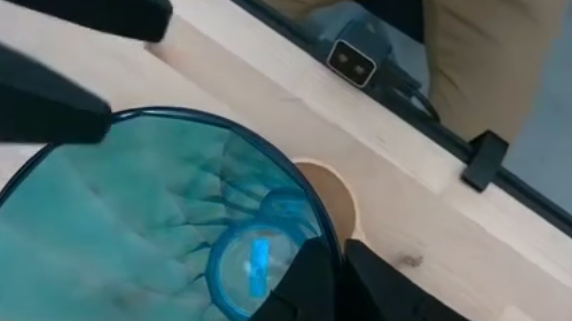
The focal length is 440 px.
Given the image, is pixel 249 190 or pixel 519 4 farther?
pixel 519 4

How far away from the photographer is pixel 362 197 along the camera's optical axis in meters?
0.394

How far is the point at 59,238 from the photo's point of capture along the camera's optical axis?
0.417ft

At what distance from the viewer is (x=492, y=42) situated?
0.669 metres

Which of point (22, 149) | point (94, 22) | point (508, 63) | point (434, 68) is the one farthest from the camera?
point (434, 68)

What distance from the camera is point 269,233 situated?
0.425ft

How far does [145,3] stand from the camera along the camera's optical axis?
0.106m

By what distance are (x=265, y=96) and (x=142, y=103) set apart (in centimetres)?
11.3

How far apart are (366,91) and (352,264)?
0.350 metres

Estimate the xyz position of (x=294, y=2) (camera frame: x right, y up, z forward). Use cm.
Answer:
(1.3, 24.8, 69.6)

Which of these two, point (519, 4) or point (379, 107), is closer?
point (379, 107)

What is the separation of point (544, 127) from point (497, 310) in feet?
3.654

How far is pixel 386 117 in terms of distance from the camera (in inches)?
16.51

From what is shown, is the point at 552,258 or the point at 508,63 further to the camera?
the point at 508,63

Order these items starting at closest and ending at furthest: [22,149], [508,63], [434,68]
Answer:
[22,149], [508,63], [434,68]

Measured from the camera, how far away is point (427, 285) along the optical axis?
0.376 m

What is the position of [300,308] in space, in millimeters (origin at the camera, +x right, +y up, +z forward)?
(2, -24, 69)

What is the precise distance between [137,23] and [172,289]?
0.078 m

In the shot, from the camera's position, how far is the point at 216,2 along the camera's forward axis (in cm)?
43.8

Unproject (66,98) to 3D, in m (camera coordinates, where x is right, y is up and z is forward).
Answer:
(-0.041, 0.012, 0.083)

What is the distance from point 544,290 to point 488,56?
1.328 feet

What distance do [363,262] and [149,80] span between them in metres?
0.362

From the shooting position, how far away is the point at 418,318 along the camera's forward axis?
2.54 inches
